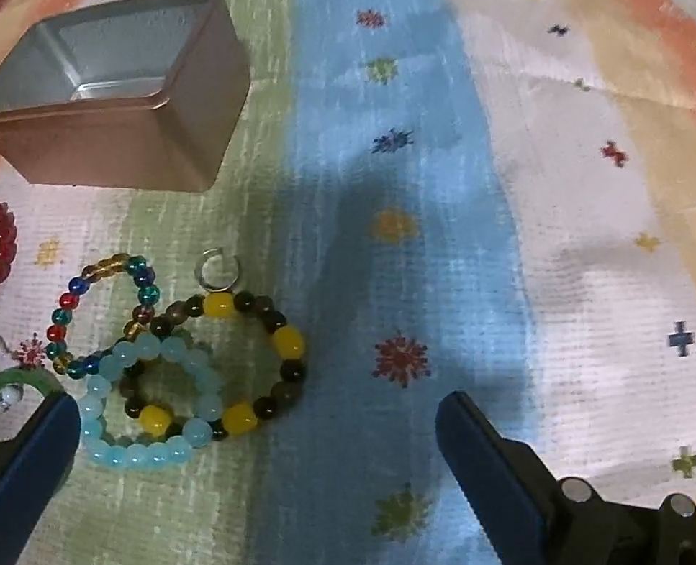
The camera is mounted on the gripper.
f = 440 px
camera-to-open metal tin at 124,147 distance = 19 cm
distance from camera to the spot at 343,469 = 16 cm
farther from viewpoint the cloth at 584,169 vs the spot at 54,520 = The cloth at 584,169
